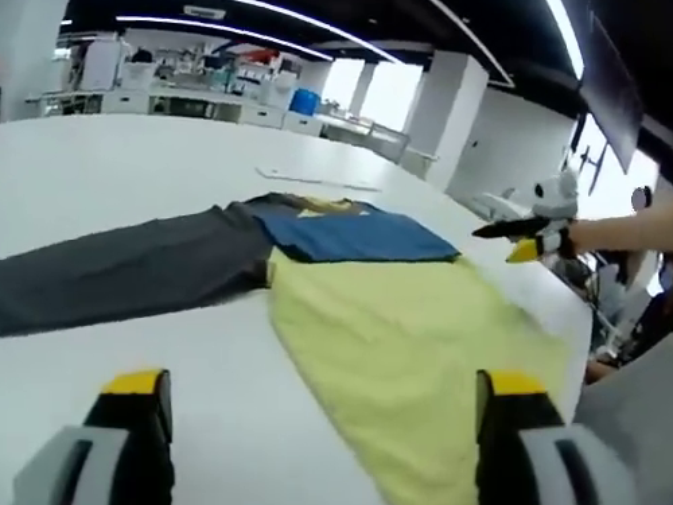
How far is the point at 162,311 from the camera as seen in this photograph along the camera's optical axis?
17.1cm

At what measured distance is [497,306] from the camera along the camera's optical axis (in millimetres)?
350

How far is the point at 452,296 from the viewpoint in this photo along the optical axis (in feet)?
1.079

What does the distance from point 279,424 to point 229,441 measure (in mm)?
31

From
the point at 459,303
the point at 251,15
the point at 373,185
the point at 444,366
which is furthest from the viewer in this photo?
the point at 251,15

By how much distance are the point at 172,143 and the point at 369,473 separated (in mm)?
658

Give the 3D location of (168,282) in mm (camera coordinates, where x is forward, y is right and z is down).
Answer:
(194, -131, 23)

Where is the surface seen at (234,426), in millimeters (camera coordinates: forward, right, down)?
(125, -54, 94)

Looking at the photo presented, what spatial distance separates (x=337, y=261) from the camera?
0.304 m

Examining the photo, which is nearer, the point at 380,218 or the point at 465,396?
the point at 465,396

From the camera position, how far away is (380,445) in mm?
142

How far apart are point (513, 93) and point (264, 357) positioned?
590.4 cm

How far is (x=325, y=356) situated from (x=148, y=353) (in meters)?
0.120

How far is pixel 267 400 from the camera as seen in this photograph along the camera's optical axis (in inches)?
5.79

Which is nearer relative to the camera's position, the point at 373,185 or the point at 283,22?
the point at 373,185

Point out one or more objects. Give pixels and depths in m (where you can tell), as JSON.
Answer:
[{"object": "dark grey sleeve", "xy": [93, 275], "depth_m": 0.162}, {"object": "blue sleeve", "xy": [356, 237], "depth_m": 0.363}, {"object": "white table", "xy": [80, 181]}, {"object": "thin white strip", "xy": [315, 181], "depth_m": 0.554}]

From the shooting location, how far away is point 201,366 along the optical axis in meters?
0.149

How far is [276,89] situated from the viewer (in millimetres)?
2225
